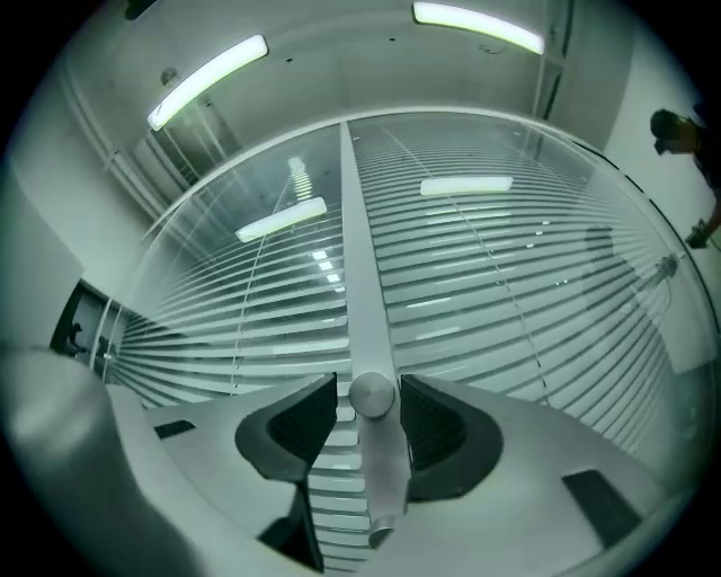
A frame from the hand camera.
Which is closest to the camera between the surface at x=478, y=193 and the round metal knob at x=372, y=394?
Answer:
the round metal knob at x=372, y=394
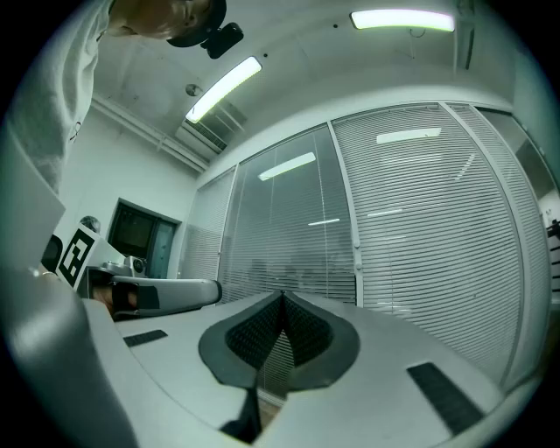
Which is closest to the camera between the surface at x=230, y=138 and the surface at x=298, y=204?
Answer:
the surface at x=298, y=204
